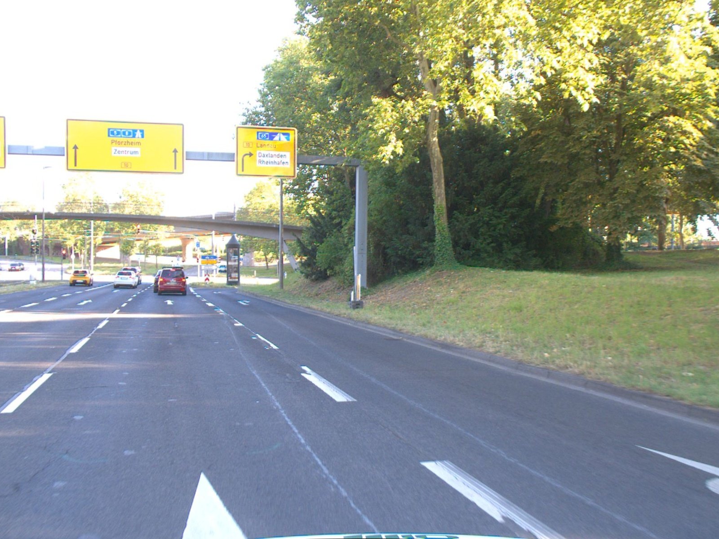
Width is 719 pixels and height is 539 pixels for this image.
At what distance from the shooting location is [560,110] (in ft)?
111

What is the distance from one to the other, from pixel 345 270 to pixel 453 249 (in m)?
9.14

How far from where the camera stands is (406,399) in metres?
8.99

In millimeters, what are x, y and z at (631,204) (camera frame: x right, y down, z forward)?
(9891, -2259, 26296)

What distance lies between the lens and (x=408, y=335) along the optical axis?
17.3 m

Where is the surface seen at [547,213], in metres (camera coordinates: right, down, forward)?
(10.20, -2.89, 39.31)

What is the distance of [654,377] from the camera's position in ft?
30.5

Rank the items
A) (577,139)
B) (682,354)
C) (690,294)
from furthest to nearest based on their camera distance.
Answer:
(577,139), (690,294), (682,354)

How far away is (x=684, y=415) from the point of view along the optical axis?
8033 mm

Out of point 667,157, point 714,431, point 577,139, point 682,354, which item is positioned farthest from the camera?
point 577,139

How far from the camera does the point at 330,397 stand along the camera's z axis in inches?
351

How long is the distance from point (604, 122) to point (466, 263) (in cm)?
801

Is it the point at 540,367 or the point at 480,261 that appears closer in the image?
the point at 540,367

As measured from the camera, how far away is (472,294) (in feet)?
76.2

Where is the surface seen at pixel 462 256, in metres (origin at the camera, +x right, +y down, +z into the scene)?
(4.34, -0.53, 30.54)

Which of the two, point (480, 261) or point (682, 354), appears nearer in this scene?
point (682, 354)

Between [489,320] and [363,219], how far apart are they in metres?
13.9

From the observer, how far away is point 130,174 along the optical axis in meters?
30.8

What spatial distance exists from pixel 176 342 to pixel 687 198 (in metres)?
21.8

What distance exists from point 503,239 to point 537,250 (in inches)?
178

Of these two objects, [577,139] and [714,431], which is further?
[577,139]

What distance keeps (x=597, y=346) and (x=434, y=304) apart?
425 inches

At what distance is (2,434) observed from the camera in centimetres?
693
